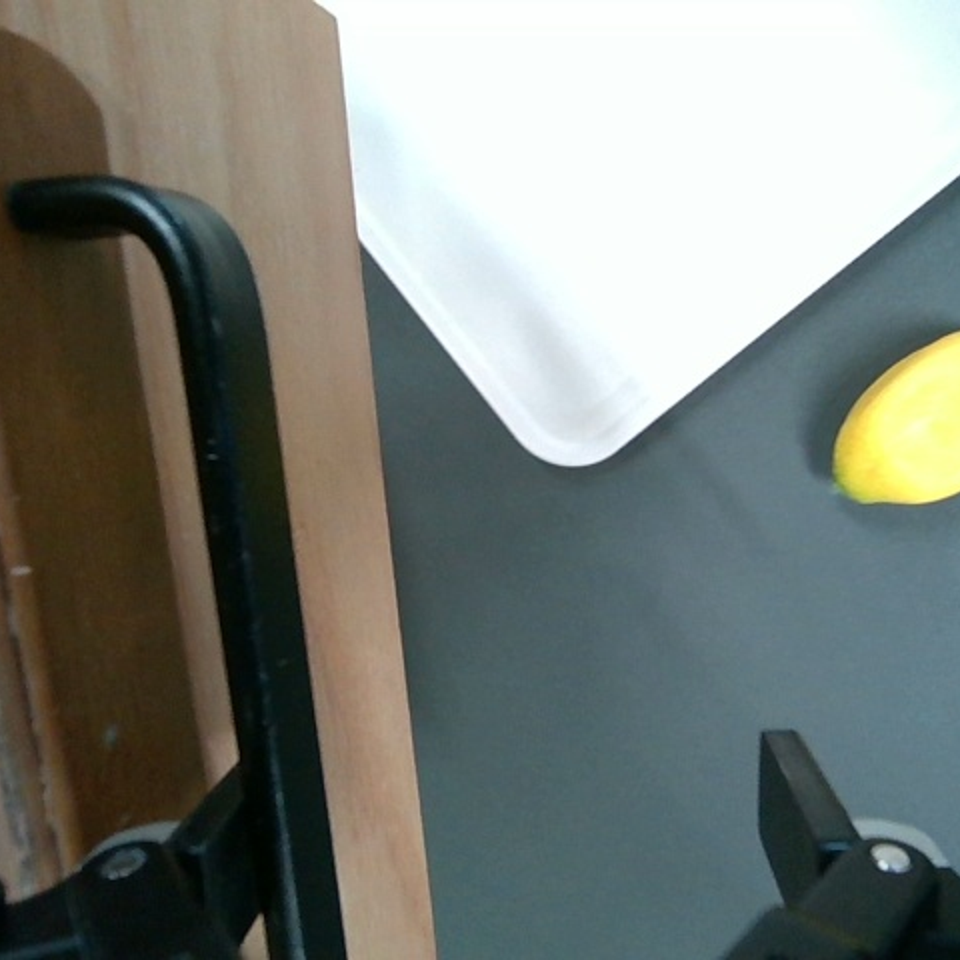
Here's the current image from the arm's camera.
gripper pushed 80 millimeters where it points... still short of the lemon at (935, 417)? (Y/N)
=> Y
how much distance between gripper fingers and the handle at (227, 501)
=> 8.0 centimeters
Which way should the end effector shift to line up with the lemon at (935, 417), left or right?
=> Right
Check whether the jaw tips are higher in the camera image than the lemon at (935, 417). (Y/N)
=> N
